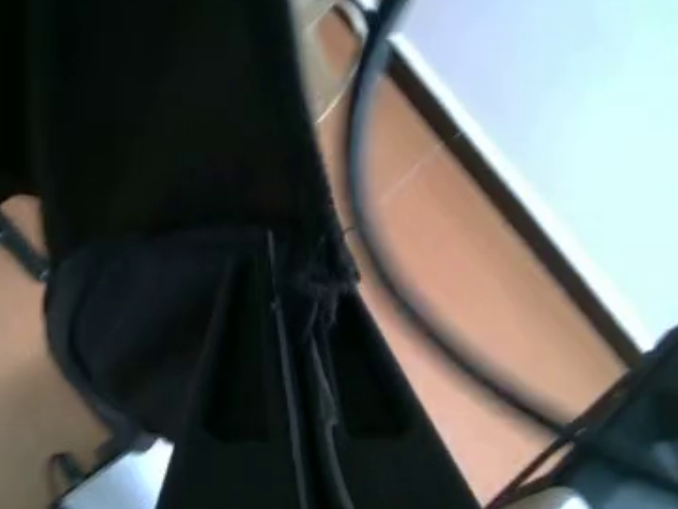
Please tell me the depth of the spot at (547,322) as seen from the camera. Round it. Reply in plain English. The camera is separated from the spot at (547,322) by 1.7 m.
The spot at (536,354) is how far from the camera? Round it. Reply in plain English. The spot at (536,354) lies at roughly 1.6 m from the camera.
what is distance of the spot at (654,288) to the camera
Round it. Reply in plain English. The distance between the lens and the spot at (654,288) is 1.6 m.
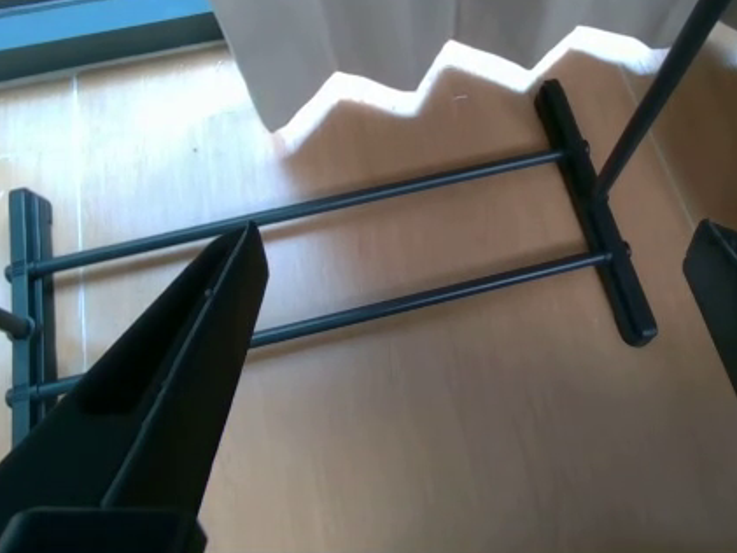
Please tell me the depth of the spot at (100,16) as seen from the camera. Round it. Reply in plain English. The camera is separated from the spot at (100,16) by 0.9 m.
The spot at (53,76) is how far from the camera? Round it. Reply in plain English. The spot at (53,76) lies at roughly 1.0 m from the camera.
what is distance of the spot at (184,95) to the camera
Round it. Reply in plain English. The distance between the lens and the spot at (184,95) is 0.9 m.
